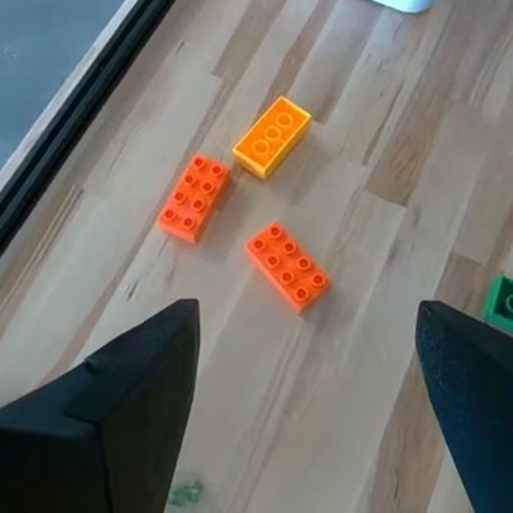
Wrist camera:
**Question:** Measure longest side of the orange brick near column 186, row 211. [millimeters]
**Answer:** About 67 mm

**Question:** Width across the orange brick near column 186, row 211, please. [millimeters]
**Answer:** About 35 mm

**Question:** What's the range from the camera to the orange brick near column 186, row 211 (millimeters)?
**Answer:** About 386 mm

